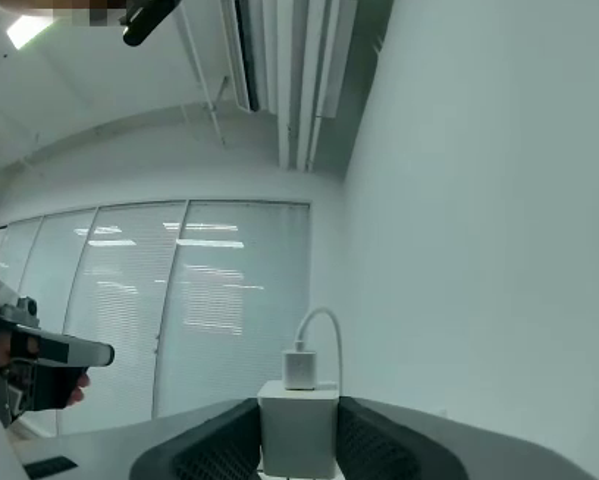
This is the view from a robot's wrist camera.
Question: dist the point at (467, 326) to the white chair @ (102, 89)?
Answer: I don't see a white chair.

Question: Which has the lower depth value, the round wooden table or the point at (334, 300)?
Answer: I can't spot any round wooden table.

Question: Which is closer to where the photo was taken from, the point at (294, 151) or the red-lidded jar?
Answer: There isn't a red-lidded jar in this view.

